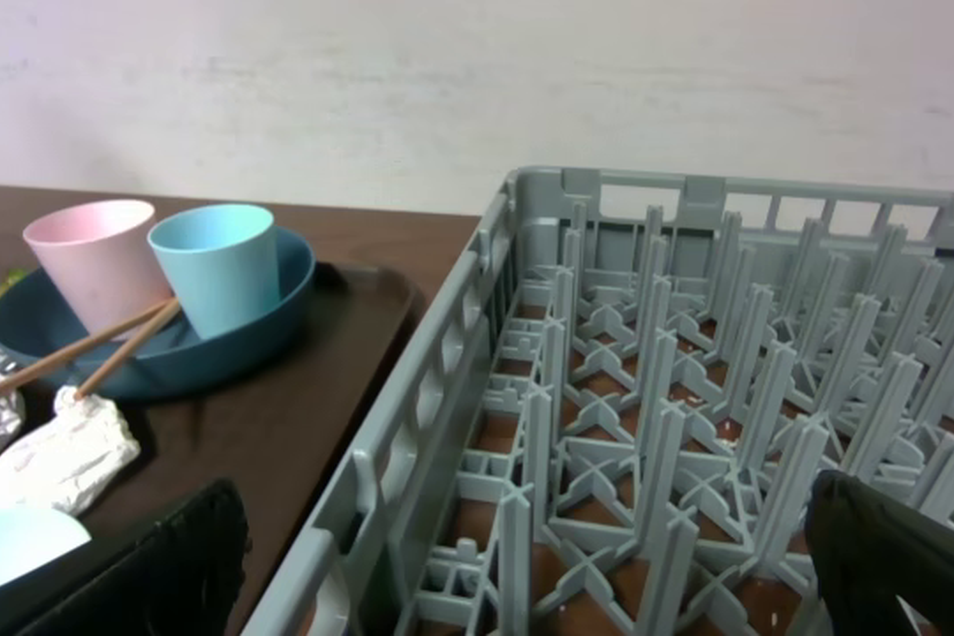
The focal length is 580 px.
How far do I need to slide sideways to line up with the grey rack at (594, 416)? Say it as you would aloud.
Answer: Two inches to the right.
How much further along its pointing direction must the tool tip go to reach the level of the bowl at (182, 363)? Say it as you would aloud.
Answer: Nine inches.
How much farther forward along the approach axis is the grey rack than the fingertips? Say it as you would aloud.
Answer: Eight inches.
